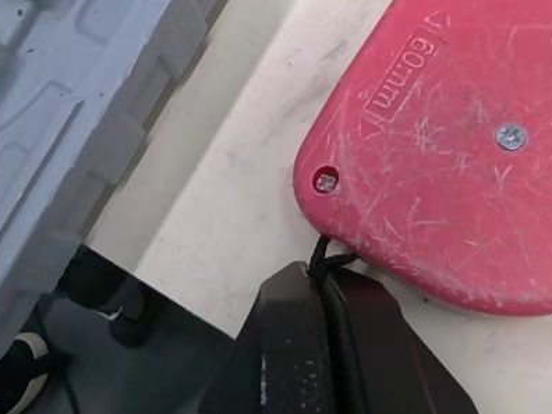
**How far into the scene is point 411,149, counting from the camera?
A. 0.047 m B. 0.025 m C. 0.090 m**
C

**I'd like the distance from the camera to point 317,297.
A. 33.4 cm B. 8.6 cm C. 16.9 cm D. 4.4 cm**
B

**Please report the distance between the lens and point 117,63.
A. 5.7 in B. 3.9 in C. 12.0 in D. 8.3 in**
B

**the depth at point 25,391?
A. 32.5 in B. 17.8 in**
A

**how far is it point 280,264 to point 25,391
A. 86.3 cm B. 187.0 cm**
A

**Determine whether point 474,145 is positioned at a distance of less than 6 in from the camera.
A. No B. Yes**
B

